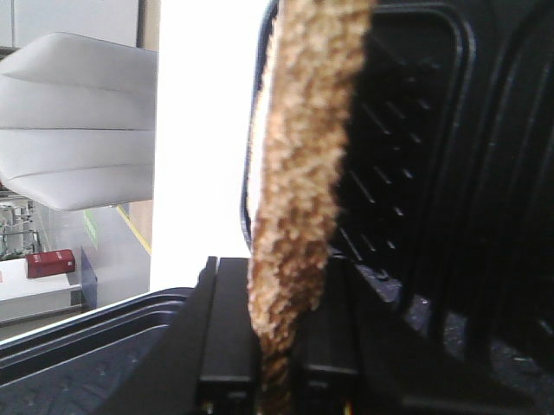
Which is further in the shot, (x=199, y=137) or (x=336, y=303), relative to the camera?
(x=199, y=137)

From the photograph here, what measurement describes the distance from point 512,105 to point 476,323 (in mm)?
62

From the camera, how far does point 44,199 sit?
1157 mm

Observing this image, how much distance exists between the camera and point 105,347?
0.627 feet

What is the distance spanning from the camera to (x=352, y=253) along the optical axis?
166 millimetres

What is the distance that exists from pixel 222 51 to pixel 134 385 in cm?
32.9

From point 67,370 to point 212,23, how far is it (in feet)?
0.98

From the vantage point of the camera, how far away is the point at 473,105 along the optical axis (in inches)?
4.67

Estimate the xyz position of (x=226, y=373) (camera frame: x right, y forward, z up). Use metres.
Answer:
(-0.009, 0.074, -0.032)

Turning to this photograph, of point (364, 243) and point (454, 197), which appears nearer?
point (454, 197)

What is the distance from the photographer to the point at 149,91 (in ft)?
4.29

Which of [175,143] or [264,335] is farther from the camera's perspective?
[175,143]

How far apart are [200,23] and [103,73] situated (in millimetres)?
932

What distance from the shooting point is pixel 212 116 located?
0.38 m

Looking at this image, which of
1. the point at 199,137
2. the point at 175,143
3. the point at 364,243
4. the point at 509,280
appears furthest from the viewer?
the point at 175,143

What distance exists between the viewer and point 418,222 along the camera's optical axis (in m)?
0.14

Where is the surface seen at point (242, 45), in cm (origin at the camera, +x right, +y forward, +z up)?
(-2.7, 33.3, 11.2)

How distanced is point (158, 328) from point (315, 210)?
15.3 centimetres

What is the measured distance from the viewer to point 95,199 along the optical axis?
3.887 feet

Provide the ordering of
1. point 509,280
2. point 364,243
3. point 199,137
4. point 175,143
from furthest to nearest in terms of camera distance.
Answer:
point 175,143 > point 199,137 > point 364,243 > point 509,280

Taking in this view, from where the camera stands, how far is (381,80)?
14.7 centimetres

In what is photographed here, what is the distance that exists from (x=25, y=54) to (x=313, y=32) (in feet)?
4.27

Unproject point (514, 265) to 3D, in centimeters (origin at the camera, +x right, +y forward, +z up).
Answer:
(6.4, 11.5, -2.1)
